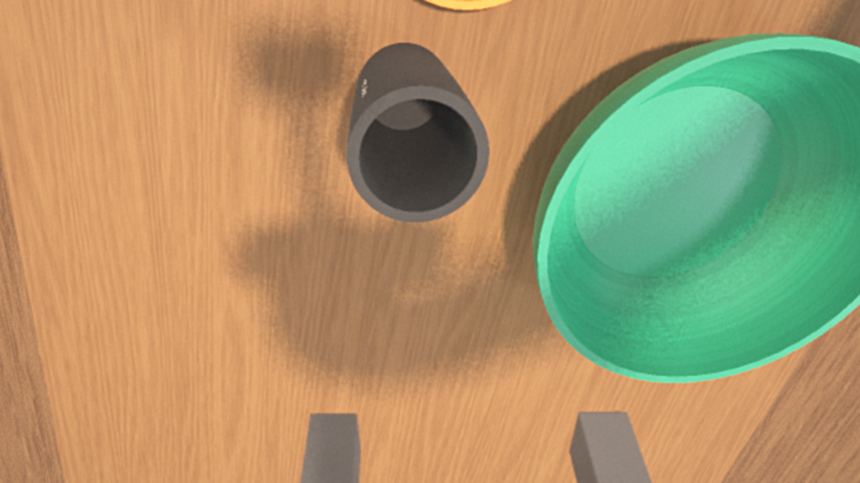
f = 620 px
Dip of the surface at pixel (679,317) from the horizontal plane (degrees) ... 55
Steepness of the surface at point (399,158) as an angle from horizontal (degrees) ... 87
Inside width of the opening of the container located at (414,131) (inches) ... 1.9
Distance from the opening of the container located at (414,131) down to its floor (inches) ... 3.8
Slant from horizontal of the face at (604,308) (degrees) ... 55
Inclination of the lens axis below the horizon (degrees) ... 61
